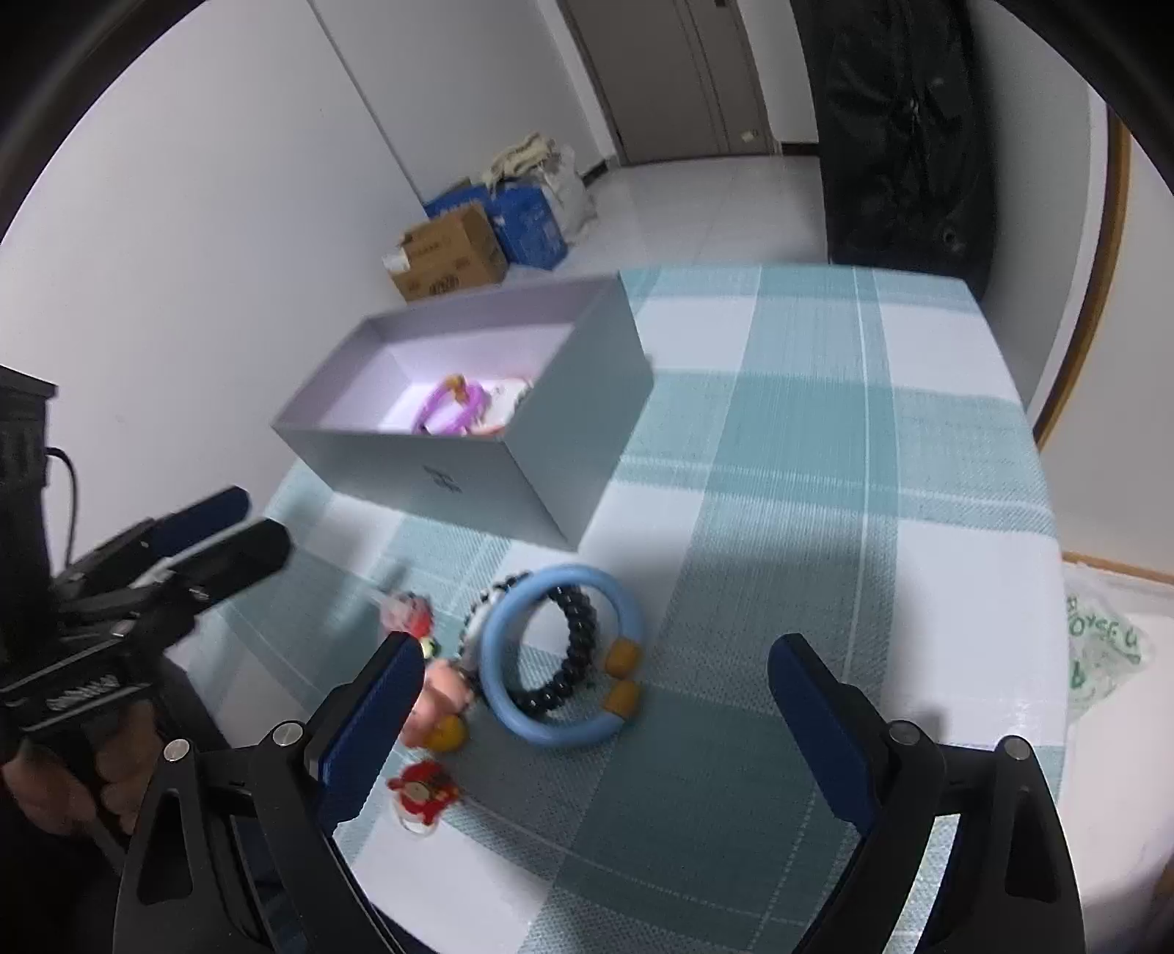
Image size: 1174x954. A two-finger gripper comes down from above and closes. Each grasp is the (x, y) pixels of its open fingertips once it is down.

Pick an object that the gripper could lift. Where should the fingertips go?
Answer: [[404, 813], [473, 773]]

